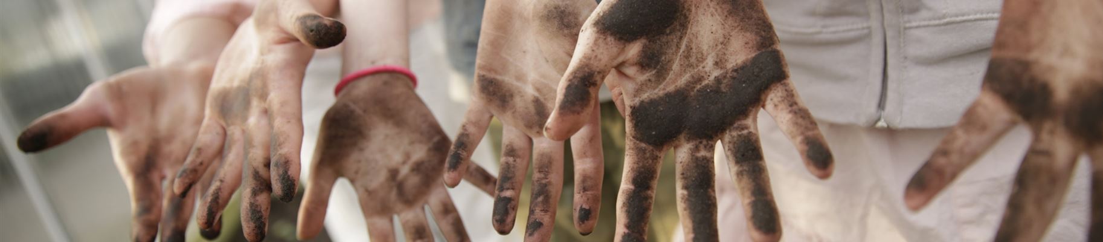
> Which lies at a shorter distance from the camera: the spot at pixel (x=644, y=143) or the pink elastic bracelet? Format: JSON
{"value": "spot at pixel (x=644, y=143)"}
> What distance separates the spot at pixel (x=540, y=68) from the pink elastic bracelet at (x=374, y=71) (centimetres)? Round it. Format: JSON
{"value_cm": 13}
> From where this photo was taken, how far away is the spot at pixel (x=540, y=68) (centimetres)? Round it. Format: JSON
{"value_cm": 47}
